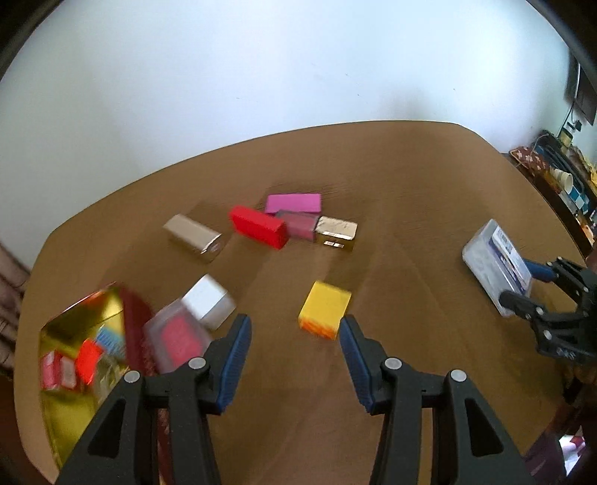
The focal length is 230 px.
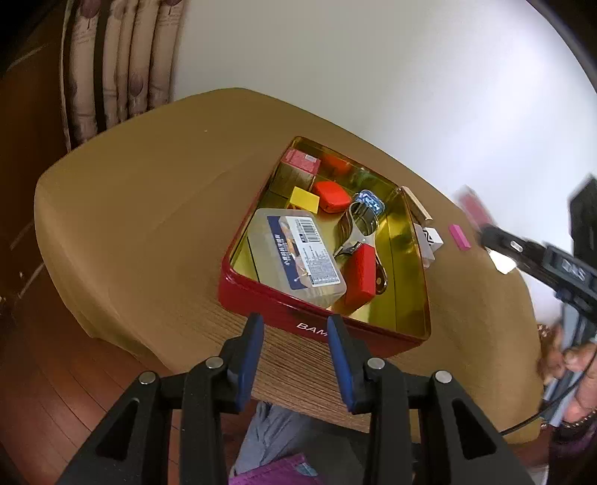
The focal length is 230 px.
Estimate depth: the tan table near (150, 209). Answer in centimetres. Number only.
20.7
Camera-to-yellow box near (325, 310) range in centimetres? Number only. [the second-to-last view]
16.5
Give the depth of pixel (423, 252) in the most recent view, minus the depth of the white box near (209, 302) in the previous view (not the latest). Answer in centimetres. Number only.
10.2
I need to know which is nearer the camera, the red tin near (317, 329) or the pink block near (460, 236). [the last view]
red tin
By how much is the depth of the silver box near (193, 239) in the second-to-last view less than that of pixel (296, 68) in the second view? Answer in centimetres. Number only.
22.0
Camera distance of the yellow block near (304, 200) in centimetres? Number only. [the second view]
23.6
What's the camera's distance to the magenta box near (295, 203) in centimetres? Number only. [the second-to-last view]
25.4
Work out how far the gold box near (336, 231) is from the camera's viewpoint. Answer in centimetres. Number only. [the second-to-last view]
21.8
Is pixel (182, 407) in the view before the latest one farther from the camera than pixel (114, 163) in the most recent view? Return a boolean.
False
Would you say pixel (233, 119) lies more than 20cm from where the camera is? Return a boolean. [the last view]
True
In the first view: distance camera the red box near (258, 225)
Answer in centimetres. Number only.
22.4
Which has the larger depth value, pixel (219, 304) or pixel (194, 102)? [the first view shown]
pixel (194, 102)
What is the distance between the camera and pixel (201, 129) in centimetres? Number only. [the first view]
34.7
